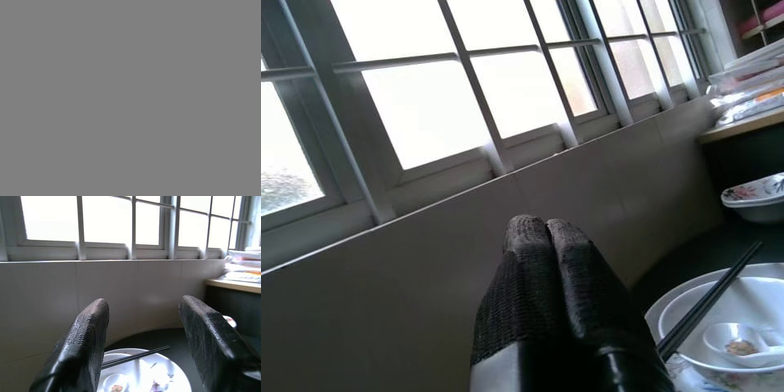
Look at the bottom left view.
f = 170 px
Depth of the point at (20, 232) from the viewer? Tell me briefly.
Looks like 43cm.
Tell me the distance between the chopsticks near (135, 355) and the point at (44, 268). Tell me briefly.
approx 29cm
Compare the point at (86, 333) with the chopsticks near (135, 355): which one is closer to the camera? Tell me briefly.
The nearer one is the point at (86, 333).
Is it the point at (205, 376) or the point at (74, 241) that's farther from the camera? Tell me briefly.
I think the point at (74, 241).
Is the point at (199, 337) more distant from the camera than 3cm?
Yep.
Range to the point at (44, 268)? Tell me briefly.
It's about 40cm away.
